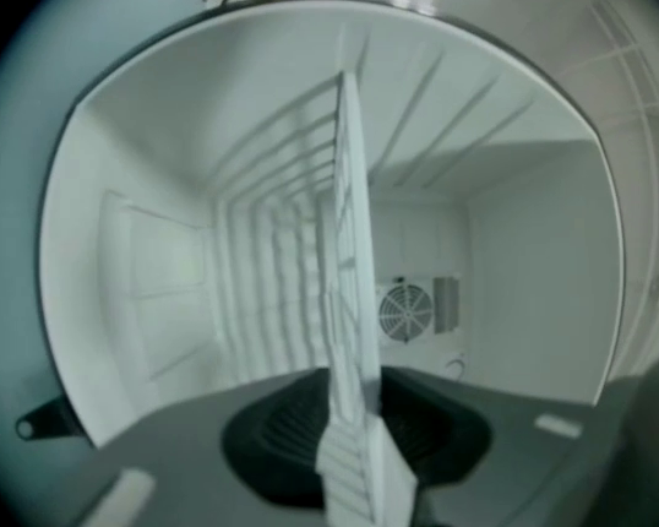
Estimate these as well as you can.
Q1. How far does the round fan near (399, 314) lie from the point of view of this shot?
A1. approx. 234 millimetres

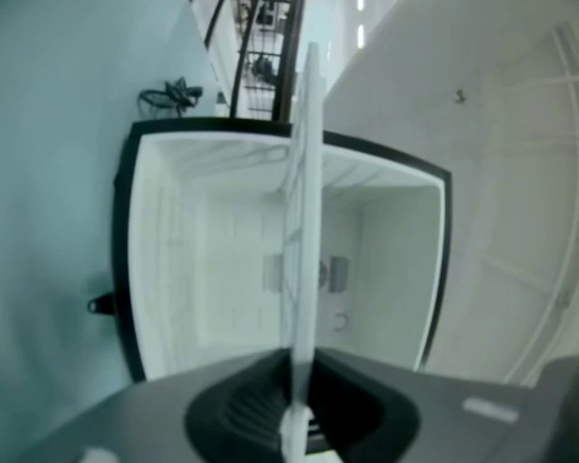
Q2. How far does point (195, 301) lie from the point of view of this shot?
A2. approx. 331 millimetres

